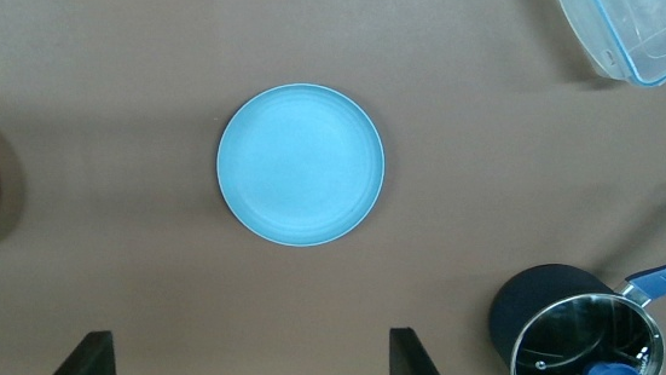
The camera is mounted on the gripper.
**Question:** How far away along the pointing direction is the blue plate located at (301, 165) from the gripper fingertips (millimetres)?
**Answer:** That'd be 414 mm.

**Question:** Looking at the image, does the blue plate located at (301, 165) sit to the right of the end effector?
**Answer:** Yes.

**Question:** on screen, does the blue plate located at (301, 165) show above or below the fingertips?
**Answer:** The blue plate located at (301, 165) appears above the fingertips in the picture.

